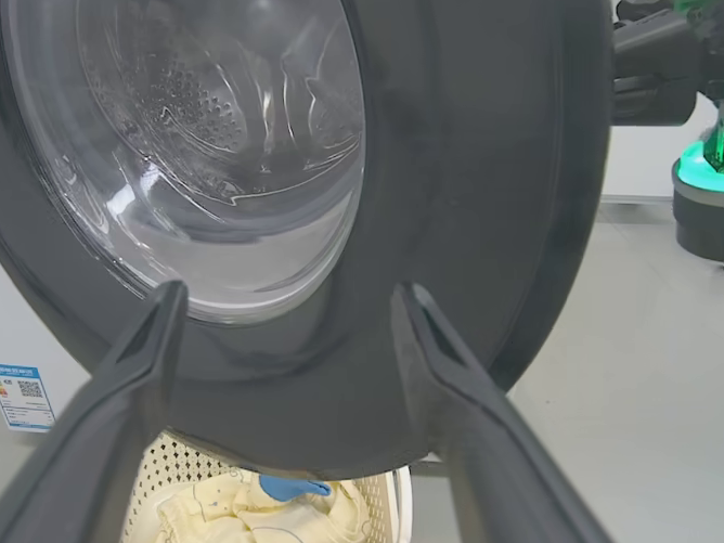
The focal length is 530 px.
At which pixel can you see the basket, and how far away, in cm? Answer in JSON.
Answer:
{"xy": [160, 478], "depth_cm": 54.7}

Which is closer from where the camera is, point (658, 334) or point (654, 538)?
point (654, 538)

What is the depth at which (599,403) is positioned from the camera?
0.75 m

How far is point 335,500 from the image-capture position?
19.14 inches

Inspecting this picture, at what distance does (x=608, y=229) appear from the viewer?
113.0 cm

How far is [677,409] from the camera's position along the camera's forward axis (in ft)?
2.46

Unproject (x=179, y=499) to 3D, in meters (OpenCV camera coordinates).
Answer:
(-0.174, 0.217, 0.510)

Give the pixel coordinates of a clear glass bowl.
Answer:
(182, 82)

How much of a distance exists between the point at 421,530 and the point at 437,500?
4.0 centimetres

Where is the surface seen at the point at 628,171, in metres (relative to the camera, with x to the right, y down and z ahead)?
(0.540, -0.207, 1.155)

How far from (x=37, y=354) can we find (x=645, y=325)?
843 millimetres

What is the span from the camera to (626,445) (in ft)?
2.28

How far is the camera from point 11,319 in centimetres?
49.5

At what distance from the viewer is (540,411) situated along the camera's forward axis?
0.73 meters

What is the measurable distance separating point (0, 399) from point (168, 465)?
0.21 m

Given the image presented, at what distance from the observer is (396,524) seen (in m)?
0.45

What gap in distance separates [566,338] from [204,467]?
21.92 inches
